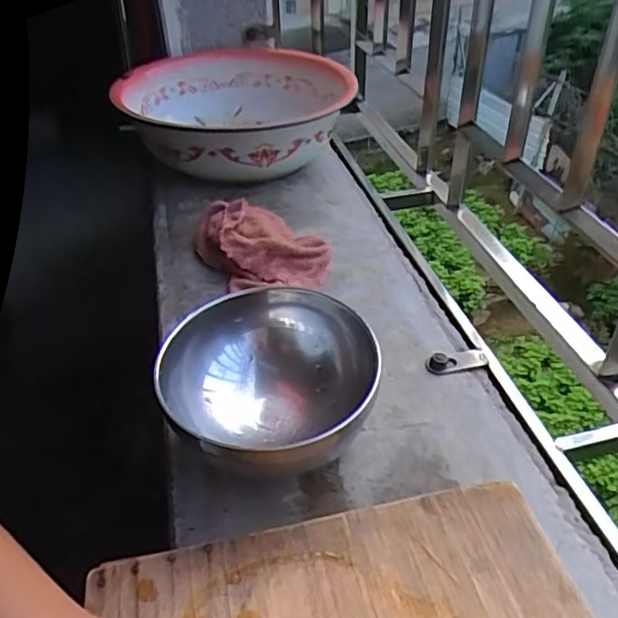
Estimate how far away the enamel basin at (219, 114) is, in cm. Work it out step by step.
Edge pixels: (108, 93), (358, 93)
Real span ≈ 36.0 cm
Span in the image = 358 - 108 = 250 px
Focal length ≈ 580 px
Distance from the camera = focal length × real span / span in the image = 580 × 36.0 / 250 = 83.5 cm
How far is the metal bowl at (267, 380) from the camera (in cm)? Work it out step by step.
Edge pixels: (153, 376), (381, 376)
Real span ≈ 16.5 cm
Span in the image = 381 - 153 = 228 px
Distance from the camera = focal length × real span / span in the image = 580 × 16.5 / 228 = 42.0 cm
